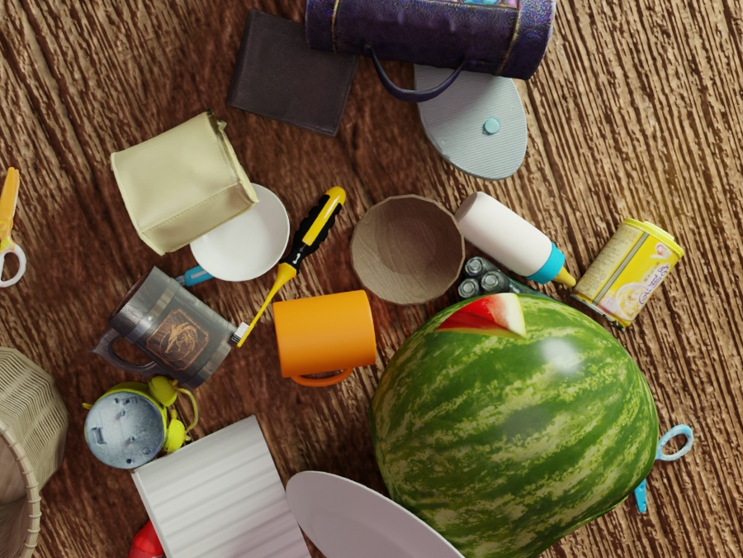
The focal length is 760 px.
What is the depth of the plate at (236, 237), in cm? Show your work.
Endpoints: (207, 272), (281, 200)
Real span ≈ 10.5 cm
Span in pixels = √((281 − 207)² + (272 − 200)²) = 103 px
Depth = focal length × real span / span in pixels = 760 × 10.5 / 103 = 77.5 cm
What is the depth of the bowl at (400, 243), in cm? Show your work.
Endpoints: (350, 250), (465, 250)
Real span ≈ 11.9 cm
Span in pixels = 465 − 350 = 115 px
Depth = focal length × real span / span in pixels = 760 × 11.9 / 115 = 78.6 cm
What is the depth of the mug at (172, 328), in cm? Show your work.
Endpoints: (119, 305), (212, 374)
Real span ≈ 11.7 cm
Span in pixels = √((212 − 119)² + (374 − 305)²) = 116 px
Depth = focal length × real span / span in pixels = 760 × 11.7 / 116 = 76.7 cm
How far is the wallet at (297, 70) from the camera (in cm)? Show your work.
Endpoints: (237, 56), (349, 91)
Real span ≈ 11.9 cm
Span in pixels = √((349 − 237)² + (91 − 56)²) = 117 px
Depth = focal length × real span / span in pixels = 760 × 11.9 / 117 = 77.3 cm
